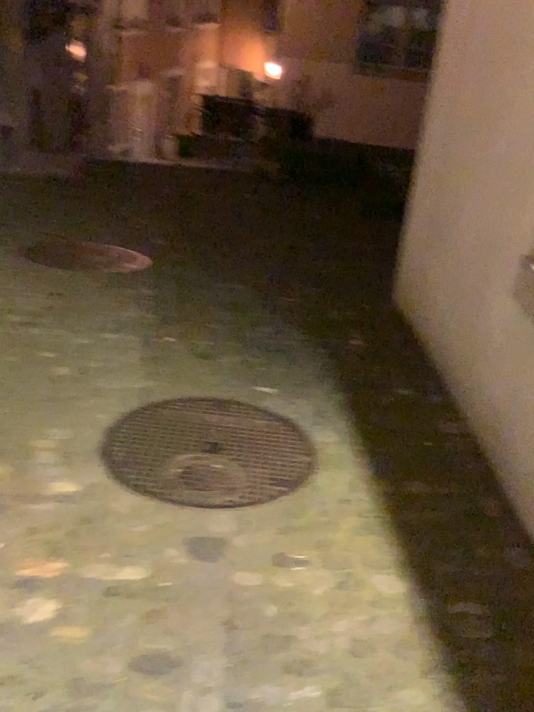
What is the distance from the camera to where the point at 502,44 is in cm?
249

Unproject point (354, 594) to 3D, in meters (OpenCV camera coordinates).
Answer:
(0.22, 0.59, 1.90)

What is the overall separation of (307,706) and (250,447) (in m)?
1.09

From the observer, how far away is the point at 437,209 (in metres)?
3.08

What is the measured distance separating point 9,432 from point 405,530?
128 cm

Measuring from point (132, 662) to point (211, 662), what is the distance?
0.17 m

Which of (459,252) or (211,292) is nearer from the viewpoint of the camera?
(459,252)

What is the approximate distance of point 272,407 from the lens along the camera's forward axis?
2.85 meters

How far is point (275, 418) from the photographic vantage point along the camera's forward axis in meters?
2.77

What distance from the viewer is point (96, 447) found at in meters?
2.44

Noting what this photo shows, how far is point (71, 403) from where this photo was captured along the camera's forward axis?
2688 mm

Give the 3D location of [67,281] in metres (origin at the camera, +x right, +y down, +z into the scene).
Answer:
(-1.03, -0.38, 3.95)

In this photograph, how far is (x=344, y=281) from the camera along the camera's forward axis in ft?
15.0

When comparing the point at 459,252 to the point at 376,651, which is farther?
the point at 459,252

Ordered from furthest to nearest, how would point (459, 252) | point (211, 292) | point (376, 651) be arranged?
point (211, 292)
point (459, 252)
point (376, 651)

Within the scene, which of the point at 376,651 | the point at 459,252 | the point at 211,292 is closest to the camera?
the point at 376,651

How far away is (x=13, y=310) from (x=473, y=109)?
2.14 m

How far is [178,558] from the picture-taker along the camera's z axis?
198 cm

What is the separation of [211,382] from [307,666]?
4.86ft

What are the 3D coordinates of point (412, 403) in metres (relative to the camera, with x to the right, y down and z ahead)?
(0.57, 0.19, 2.98)

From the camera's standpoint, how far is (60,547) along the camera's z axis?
1959 mm

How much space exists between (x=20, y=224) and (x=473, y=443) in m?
3.51

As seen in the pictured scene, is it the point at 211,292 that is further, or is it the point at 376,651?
the point at 211,292
